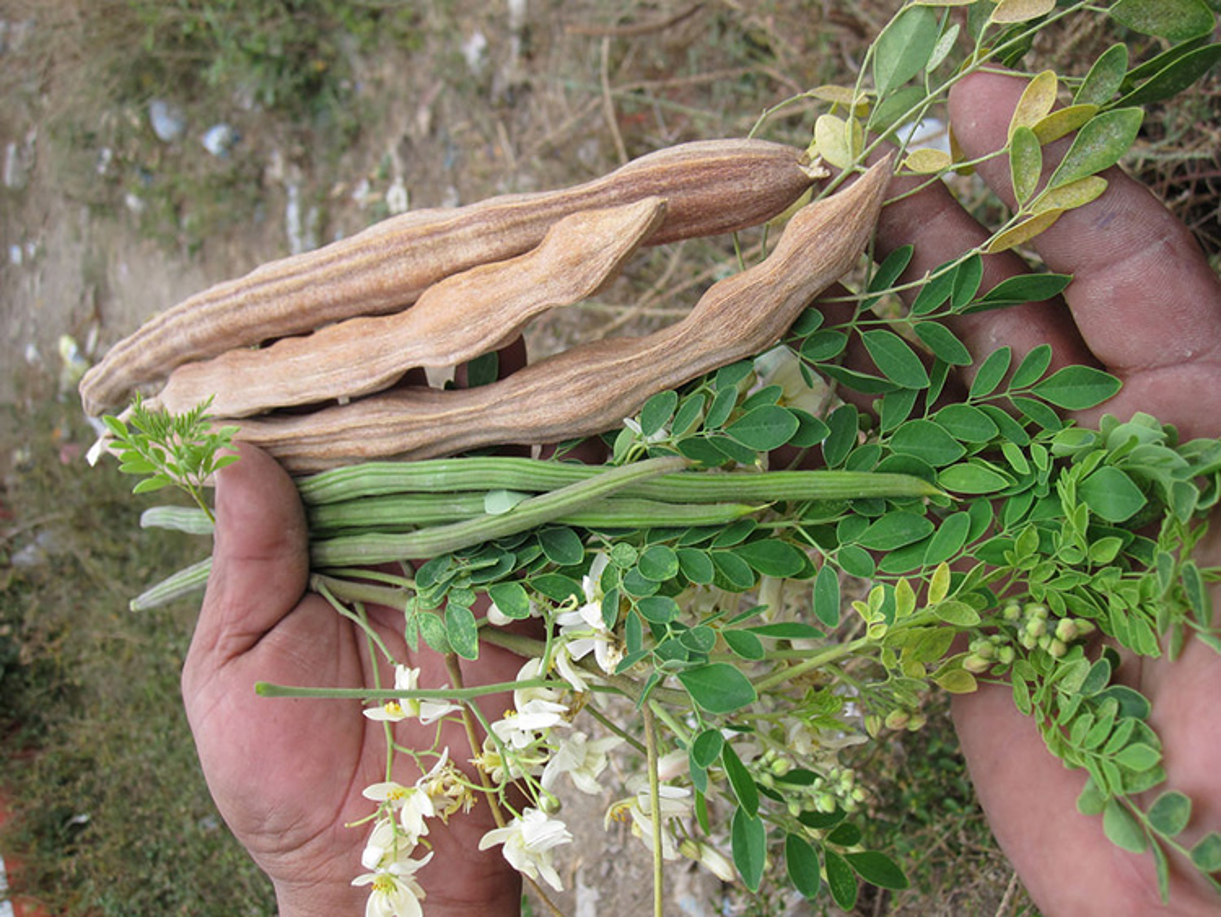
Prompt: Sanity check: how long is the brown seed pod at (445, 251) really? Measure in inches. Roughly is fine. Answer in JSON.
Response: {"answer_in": 10}

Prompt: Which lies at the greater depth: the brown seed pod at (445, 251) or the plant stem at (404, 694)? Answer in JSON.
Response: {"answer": "brown seed pod"}

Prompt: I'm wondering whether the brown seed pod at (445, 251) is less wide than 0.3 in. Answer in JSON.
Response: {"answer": false}

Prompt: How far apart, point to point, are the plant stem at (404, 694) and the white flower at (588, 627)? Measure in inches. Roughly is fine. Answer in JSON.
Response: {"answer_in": 2}

